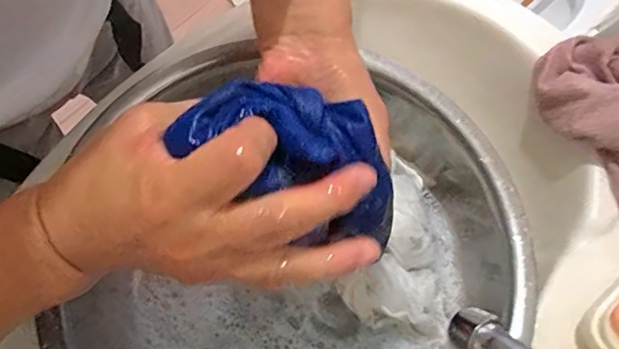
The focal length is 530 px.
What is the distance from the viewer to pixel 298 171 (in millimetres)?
240

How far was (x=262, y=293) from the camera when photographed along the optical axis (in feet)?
1.603

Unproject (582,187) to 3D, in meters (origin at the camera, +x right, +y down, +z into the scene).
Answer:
(0.247, 0.012, 0.467)

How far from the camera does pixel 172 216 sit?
0.745 feet

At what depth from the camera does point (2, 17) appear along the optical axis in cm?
28.3

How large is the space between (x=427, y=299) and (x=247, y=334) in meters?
0.165

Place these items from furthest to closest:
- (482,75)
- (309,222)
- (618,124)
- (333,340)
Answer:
(482,75)
(333,340)
(618,124)
(309,222)

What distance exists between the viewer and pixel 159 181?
22.8 cm

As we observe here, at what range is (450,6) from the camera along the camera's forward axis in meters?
0.533

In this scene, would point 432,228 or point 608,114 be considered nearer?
point 608,114

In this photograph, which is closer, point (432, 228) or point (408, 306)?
point (408, 306)

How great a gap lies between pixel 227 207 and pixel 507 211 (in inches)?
11.80

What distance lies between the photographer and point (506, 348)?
23.0cm

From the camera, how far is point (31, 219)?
25.5cm

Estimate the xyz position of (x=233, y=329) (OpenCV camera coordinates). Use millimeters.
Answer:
(-69, 142, 480)

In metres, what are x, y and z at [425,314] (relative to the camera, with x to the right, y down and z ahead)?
(0.100, 0.120, 0.447)

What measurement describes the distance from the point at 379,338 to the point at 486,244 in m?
0.148

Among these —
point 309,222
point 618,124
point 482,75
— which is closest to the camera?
point 309,222

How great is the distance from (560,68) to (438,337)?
269 millimetres

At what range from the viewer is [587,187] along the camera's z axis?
463 millimetres

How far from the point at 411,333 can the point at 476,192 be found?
0.537 ft

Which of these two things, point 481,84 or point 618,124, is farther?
point 481,84

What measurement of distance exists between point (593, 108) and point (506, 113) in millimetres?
110
